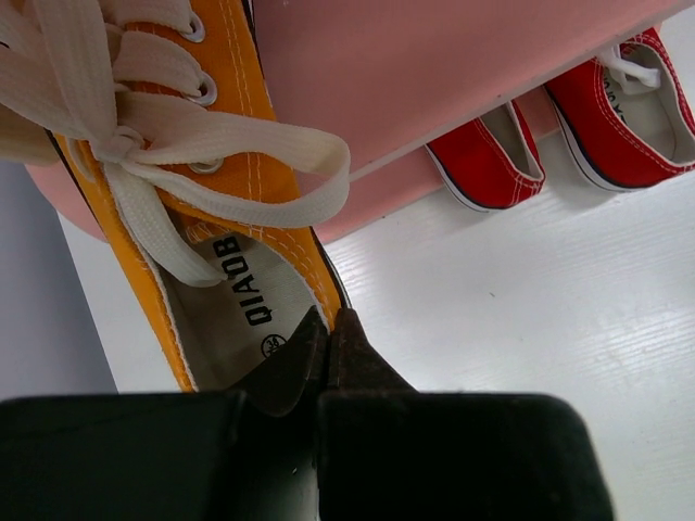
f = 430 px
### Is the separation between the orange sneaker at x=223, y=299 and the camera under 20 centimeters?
yes

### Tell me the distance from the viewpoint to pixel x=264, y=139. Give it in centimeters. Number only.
11.0

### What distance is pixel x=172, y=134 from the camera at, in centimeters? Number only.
10.7

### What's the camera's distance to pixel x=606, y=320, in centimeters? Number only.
34.2

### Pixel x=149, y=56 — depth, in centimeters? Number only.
11.4

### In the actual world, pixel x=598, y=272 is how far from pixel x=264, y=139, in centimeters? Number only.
32.3

